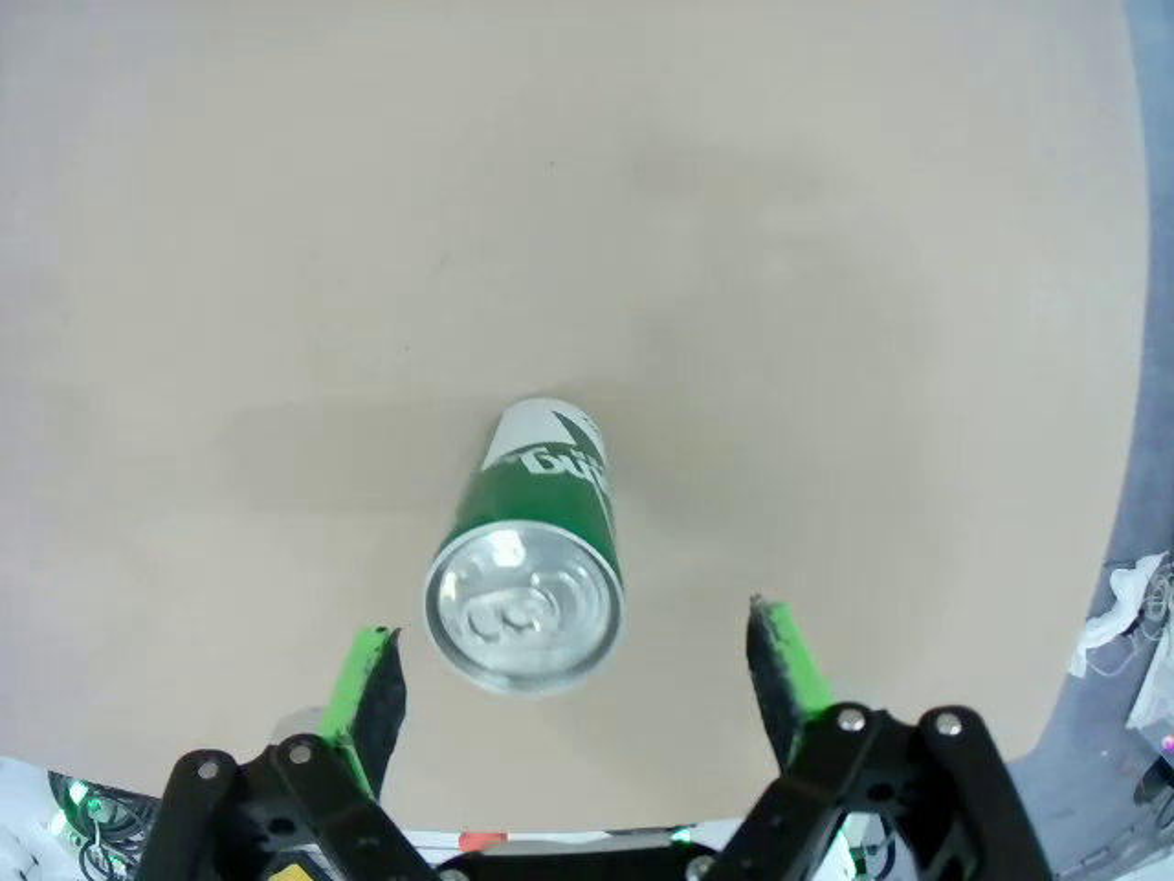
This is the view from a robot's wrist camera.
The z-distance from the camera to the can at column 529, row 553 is 16.0cm.
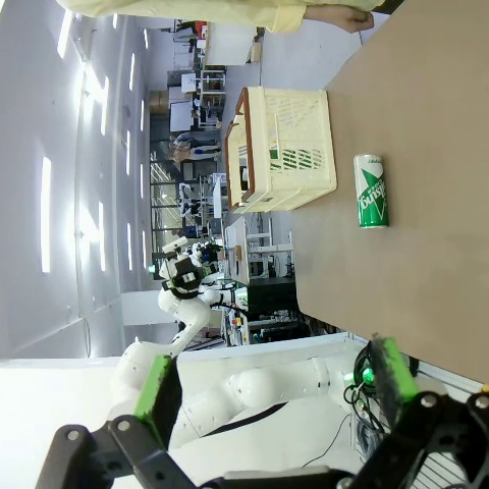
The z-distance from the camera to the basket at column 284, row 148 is 79.9cm.
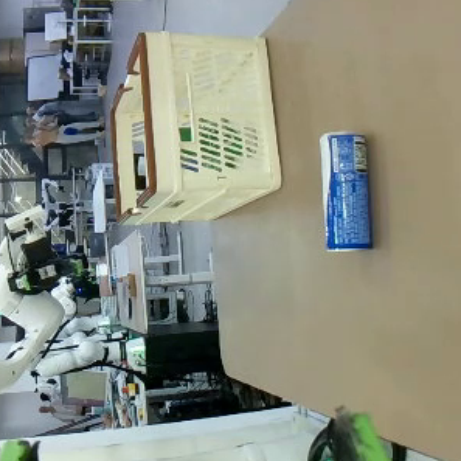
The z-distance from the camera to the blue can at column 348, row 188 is 59.4cm.
